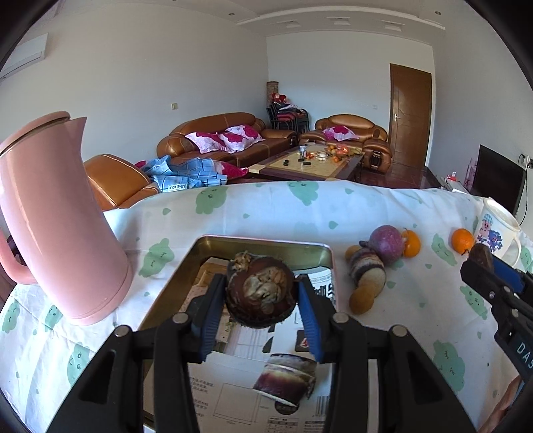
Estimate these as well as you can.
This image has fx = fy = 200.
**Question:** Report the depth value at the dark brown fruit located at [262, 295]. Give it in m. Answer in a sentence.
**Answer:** From where the picture was taken, the dark brown fruit located at [262, 295] is about 0.099 meters away.

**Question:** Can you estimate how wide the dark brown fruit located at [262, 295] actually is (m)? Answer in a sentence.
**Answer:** From the image, the width of the dark brown fruit located at [262, 295] is estimated at 0.037 meters.

